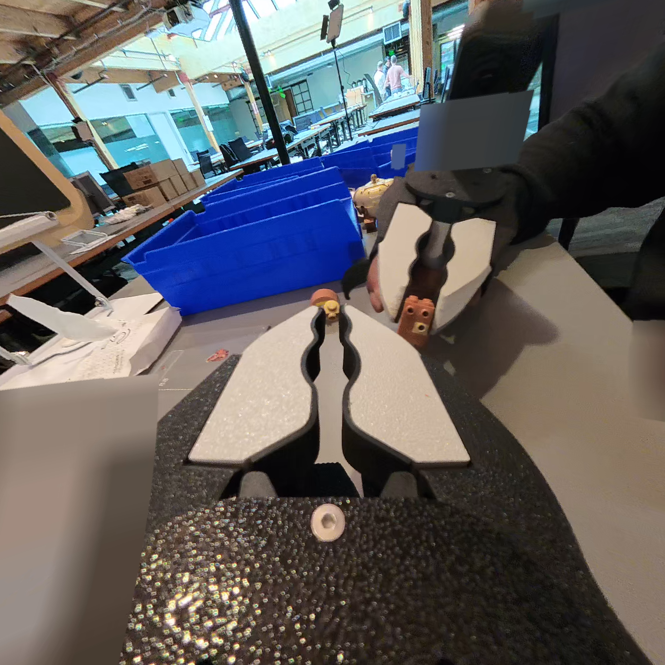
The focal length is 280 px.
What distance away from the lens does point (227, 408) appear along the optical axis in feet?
0.245

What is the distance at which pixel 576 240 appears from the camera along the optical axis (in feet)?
5.304

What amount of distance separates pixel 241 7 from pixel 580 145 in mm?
1544

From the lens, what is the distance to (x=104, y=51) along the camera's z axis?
4.645 m

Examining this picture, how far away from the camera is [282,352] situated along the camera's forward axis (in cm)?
9.5

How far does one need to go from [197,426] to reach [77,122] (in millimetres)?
6866

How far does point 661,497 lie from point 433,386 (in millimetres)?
151

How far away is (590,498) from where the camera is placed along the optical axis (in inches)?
5.50

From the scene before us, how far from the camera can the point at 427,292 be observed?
0.243 m

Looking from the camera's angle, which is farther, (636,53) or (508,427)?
(636,53)

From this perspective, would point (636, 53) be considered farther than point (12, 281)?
No

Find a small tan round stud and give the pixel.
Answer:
[331,309]

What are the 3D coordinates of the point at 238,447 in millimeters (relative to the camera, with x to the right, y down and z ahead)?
(-22, 27, 65)

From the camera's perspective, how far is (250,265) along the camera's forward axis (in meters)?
0.357

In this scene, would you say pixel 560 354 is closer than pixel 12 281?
Yes

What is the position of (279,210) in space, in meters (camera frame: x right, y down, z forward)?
(-0.096, -0.220, 0.502)

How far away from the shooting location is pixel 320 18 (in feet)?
16.165

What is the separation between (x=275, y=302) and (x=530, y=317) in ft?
0.932
